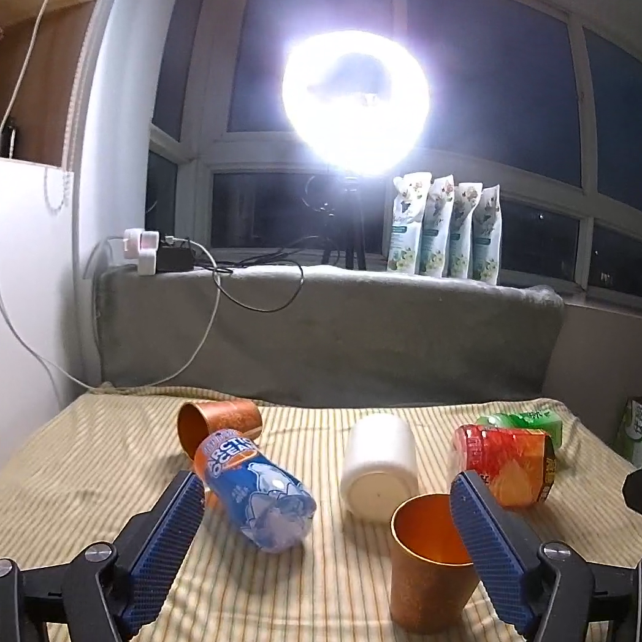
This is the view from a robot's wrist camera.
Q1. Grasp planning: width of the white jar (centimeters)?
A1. 6.6 centimetres.

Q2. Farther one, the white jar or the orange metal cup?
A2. The white jar.

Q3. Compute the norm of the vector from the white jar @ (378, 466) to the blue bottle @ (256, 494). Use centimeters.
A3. 10.6 centimetres.

